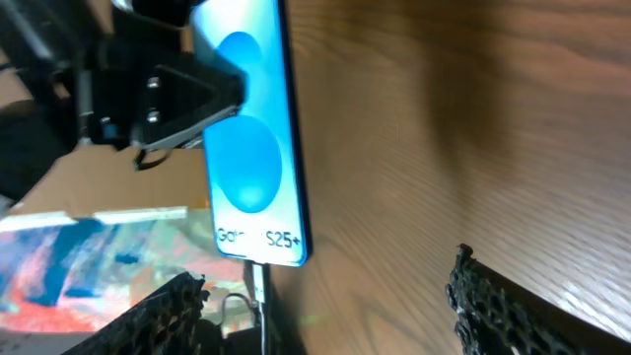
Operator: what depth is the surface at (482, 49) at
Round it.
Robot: Approximately 18 cm
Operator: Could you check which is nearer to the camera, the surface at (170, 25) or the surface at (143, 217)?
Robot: The surface at (170, 25)
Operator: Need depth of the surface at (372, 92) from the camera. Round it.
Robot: Approximately 28 cm
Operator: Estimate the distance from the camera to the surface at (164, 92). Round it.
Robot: Approximately 20 cm
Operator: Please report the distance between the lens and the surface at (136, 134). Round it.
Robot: Approximately 20 cm
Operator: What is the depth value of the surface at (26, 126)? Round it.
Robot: Approximately 23 cm
